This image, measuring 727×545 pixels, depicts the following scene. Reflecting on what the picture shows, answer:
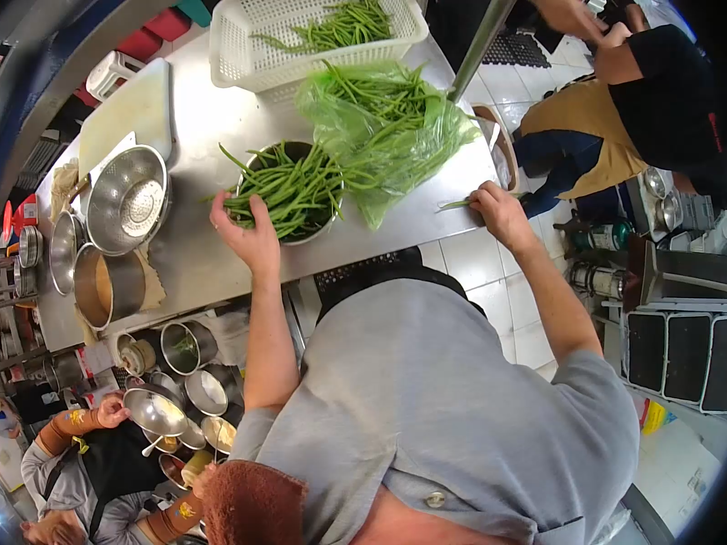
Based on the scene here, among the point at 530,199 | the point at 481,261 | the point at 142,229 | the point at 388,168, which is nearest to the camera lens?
the point at 388,168

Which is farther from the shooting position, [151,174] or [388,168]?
[151,174]

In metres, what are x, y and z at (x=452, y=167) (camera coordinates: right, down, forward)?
(0.167, -0.193, 0.471)

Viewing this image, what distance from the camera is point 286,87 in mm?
447

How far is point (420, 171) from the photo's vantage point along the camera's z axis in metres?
0.410

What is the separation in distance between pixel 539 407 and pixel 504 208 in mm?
325

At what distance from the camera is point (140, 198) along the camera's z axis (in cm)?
44.7

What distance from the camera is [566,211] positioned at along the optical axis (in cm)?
120.3

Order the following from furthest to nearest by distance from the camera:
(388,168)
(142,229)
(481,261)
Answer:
(481,261) > (142,229) > (388,168)

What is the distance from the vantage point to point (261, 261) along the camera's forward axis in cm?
37.1

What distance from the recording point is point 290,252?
507mm

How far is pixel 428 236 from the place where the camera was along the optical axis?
1.604 feet

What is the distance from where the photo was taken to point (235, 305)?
59.4 centimetres

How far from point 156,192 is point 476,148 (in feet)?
2.162

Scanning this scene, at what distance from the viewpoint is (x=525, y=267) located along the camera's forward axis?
16.42 inches

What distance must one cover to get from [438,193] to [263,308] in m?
0.350

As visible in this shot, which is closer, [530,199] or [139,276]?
[139,276]

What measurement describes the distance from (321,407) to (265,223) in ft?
0.825

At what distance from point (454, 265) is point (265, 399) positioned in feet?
3.795

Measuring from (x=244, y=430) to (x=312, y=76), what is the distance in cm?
54.8

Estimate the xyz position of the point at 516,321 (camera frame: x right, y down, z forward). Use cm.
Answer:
(81.2, 25.3, 130.0)

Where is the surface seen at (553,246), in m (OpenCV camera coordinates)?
(1.034, -0.142, 1.245)

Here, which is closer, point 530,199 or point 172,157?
point 172,157
